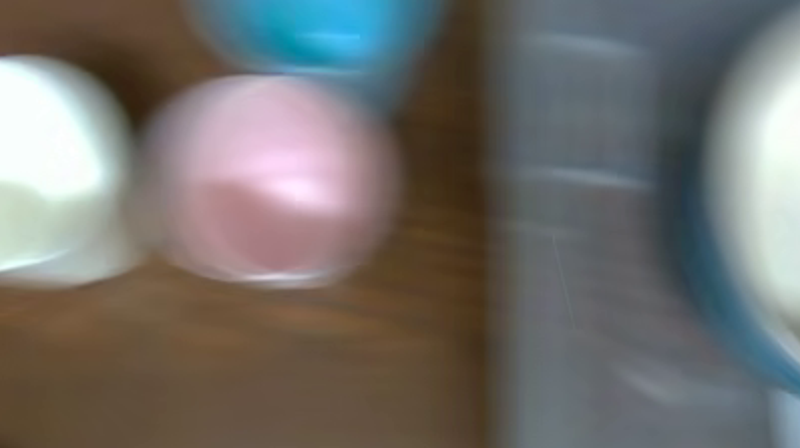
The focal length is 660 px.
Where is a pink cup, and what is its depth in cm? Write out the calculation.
Pixel: (274, 161)
Edge pixels: (275, 77), (275, 286)
Size in the image = 286 - 77 = 209 px
Actual size ≈ 7.8 cm
Distance from the camera = focal length * actual size / size in the image = 660 * 7.8 / 209 = 24.6 cm
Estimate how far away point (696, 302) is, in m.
0.327
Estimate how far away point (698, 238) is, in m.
0.269
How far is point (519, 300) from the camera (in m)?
0.319
